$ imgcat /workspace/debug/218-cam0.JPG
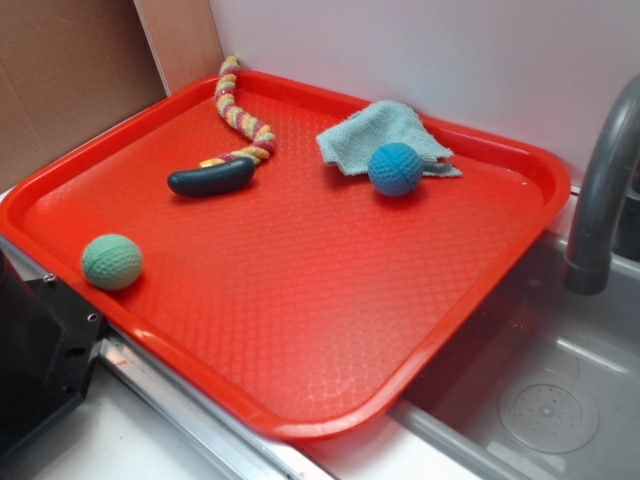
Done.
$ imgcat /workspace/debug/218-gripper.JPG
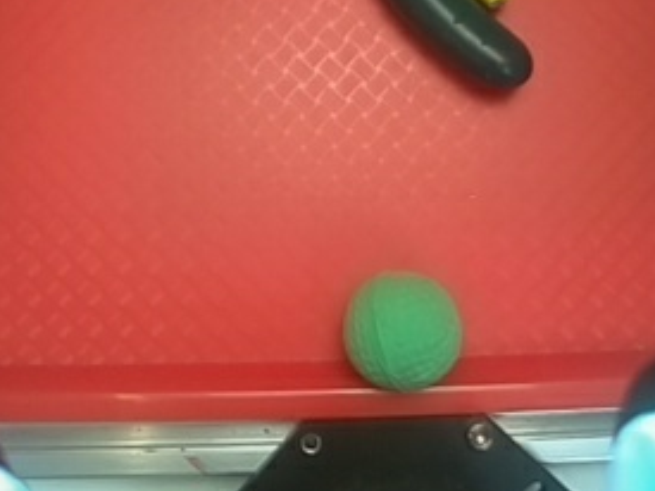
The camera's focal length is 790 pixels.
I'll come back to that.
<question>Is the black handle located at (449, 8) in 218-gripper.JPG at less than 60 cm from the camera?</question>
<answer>Yep.</answer>
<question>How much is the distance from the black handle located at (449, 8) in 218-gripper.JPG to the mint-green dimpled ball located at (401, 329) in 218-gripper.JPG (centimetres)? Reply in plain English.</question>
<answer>Measured in 3D, the distance from the black handle located at (449, 8) in 218-gripper.JPG to the mint-green dimpled ball located at (401, 329) in 218-gripper.JPG is 11.2 cm.</answer>
